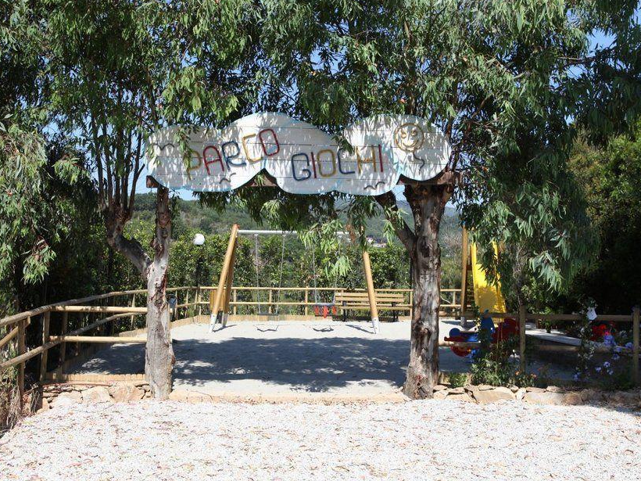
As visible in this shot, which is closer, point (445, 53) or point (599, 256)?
point (445, 53)

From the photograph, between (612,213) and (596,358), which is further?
(612,213)

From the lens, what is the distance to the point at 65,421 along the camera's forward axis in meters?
6.40

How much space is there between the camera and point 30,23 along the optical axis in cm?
703

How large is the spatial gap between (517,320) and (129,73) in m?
5.32

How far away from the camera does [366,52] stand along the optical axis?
21.8 ft

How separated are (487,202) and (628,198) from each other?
5097 mm

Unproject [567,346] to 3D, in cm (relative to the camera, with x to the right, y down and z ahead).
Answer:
(302, 129, 835)

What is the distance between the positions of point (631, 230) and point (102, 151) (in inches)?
337

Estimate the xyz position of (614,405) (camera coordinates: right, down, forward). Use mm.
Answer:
(3099, 1741, 7225)

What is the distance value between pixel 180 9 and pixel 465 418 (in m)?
4.87

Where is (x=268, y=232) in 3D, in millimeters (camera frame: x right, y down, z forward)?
(-1050, -158, 13793)

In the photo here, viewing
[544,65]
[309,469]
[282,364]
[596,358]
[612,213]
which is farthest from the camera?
[612,213]

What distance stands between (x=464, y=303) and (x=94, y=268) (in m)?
6.70

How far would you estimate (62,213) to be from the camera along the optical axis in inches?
292

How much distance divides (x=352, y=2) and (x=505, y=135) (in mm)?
2013

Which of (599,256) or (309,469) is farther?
(599,256)

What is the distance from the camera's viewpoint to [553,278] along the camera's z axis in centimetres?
684

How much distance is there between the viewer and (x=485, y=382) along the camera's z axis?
25.2ft

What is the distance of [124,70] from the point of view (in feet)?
24.0

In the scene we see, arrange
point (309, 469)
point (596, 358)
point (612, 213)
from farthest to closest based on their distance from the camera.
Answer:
point (612, 213)
point (596, 358)
point (309, 469)

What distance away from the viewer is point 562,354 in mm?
9534

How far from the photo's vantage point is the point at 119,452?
545 centimetres
